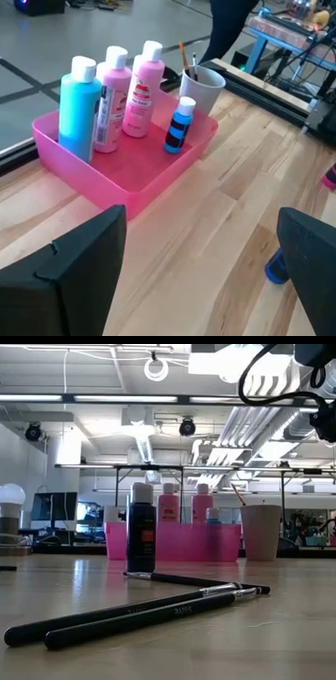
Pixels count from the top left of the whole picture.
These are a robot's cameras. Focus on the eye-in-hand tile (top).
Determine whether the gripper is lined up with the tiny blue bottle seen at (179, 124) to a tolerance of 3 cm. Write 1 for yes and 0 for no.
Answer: 0
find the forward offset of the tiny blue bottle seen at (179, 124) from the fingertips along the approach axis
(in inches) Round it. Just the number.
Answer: 16
